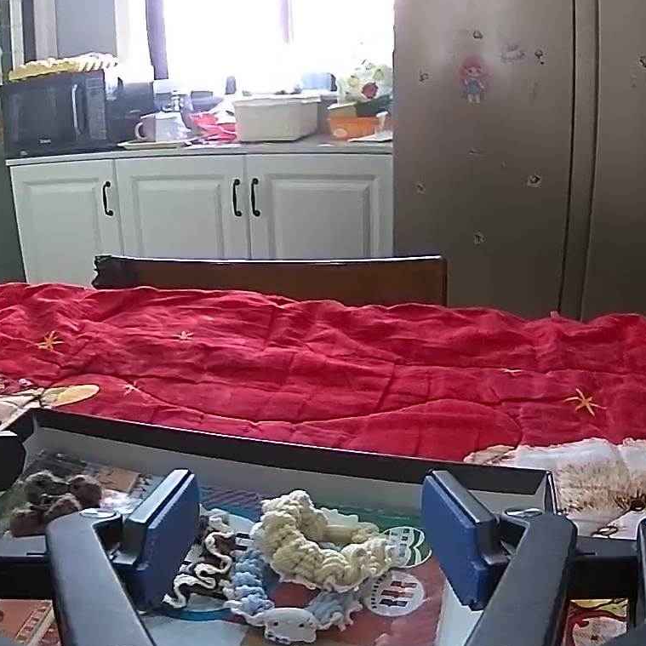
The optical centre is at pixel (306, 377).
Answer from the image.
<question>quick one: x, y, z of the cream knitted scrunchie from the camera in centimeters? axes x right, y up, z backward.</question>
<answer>(-0.9, -8.8, -26.7)</answer>
